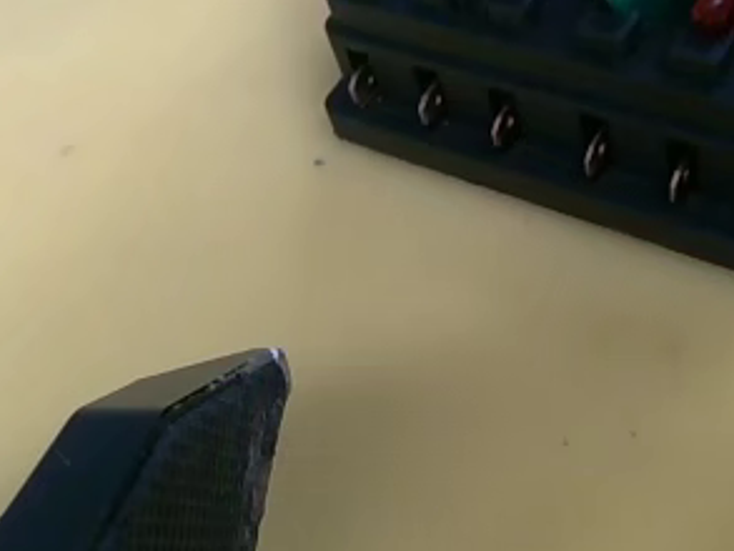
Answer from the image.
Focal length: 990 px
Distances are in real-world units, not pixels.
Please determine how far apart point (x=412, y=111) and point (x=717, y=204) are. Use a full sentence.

The actual distance between point (x=412, y=111) and point (x=717, y=204) is close to 5.8 cm.

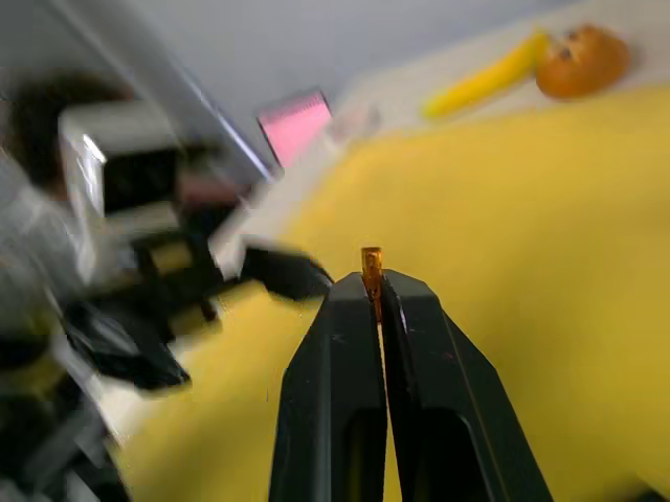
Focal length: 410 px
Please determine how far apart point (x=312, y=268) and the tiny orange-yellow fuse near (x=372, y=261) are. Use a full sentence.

The actual distance between point (x=312, y=268) and the tiny orange-yellow fuse near (x=372, y=261) is close to 10.3 cm.

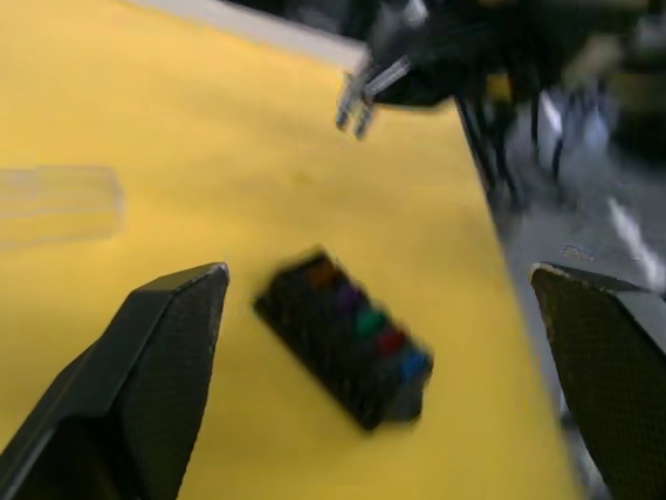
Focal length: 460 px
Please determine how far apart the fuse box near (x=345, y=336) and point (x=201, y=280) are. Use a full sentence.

The actual distance between the fuse box near (x=345, y=336) and point (x=201, y=280) is close to 15.3 cm.

